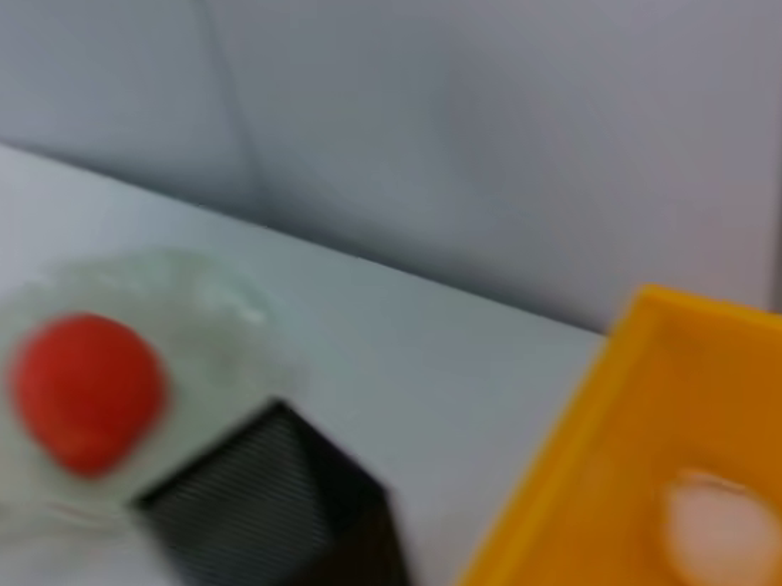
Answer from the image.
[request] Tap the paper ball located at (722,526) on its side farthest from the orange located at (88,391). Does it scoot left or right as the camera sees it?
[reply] left
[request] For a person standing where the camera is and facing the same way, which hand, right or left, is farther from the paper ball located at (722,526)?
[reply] left
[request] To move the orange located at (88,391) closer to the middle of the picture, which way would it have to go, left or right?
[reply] right
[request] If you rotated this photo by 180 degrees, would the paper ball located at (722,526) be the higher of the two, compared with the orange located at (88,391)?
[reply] yes
